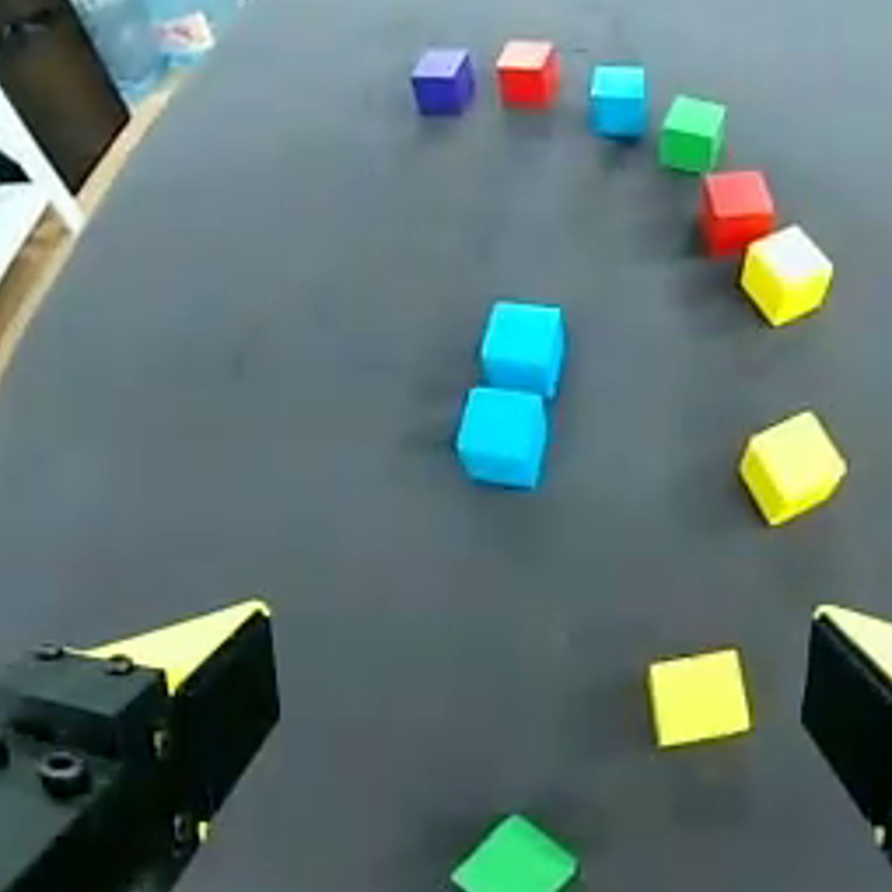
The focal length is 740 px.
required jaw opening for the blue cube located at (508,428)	3.6 centimeters.
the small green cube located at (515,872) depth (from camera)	20.5 centimeters.
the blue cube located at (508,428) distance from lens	30.2 centimeters.
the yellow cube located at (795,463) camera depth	27.7 centimeters.
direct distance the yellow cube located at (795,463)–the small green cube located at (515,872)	18.7 centimeters.
